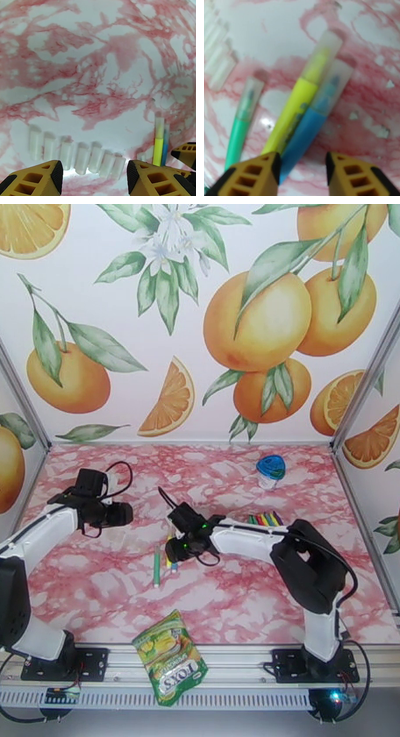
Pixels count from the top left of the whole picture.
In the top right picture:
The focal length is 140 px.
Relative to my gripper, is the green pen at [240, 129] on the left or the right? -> Left.
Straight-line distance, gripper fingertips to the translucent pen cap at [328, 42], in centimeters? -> 8.6 centimeters.
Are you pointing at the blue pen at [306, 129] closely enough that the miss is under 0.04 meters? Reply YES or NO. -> YES.
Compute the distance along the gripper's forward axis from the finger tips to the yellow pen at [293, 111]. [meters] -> 0.016 meters.
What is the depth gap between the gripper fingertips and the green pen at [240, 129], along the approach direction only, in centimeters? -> 2.0 centimeters.
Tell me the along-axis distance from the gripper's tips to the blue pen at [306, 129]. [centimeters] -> 0.9 centimeters.
